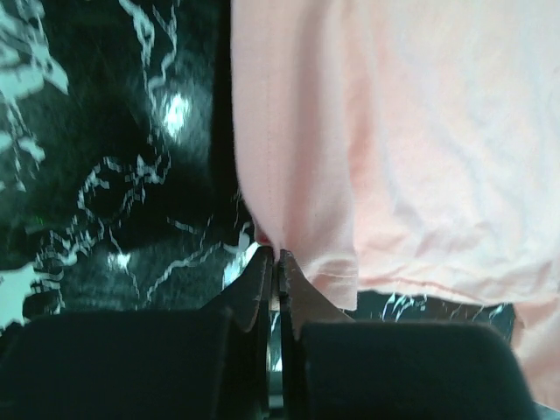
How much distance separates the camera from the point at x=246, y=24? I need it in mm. 132
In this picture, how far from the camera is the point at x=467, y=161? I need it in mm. 229
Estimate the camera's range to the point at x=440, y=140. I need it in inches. 8.3
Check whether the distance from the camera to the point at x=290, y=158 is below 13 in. yep
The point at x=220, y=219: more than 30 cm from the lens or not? nope
